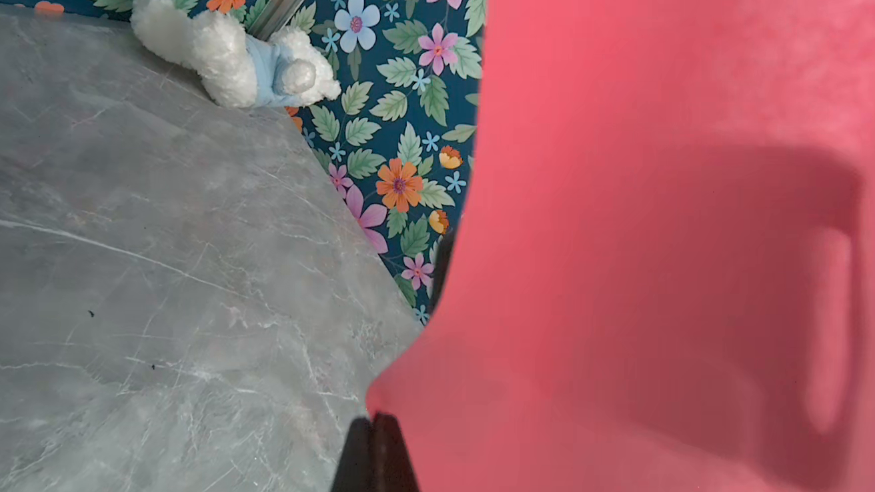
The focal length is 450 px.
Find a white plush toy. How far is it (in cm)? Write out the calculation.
Location: (257, 77)
Opposite edges: (136, 35), (339, 87)
Size in pixels = sqrt((339 - 136)^2 + (87 - 35)^2) = 210 px
Actual size ≈ 29.3 cm
Distance = focal length * actual size / size in pixels = 450 * 29.3 / 210 = 62.8 cm
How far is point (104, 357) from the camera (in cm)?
37.5
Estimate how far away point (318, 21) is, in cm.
79.6
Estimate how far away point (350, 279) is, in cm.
65.5
